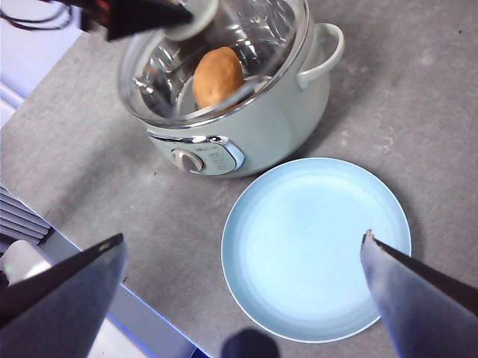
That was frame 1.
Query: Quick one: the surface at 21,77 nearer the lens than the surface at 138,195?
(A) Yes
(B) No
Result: B
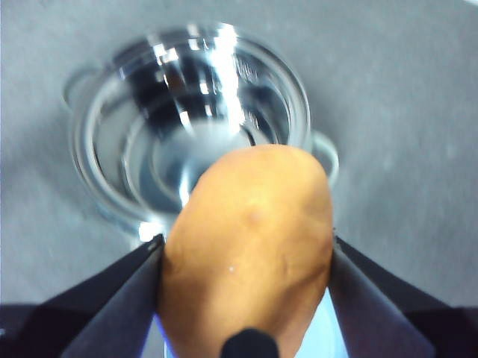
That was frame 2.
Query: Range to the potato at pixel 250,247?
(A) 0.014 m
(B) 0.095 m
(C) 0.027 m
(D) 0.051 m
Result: B
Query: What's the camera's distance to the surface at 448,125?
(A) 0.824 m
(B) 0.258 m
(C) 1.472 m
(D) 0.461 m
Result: D
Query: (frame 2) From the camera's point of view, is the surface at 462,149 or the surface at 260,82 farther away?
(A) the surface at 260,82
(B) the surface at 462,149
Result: B
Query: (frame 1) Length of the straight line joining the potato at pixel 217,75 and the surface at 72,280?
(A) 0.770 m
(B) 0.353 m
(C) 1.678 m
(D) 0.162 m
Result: B
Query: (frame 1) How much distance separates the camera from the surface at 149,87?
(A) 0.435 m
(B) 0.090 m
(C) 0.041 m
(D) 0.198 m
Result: A
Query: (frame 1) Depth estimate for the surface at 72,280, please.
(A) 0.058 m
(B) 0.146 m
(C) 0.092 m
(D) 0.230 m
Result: C
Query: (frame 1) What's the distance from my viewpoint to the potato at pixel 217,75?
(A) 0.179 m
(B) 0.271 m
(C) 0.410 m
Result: C
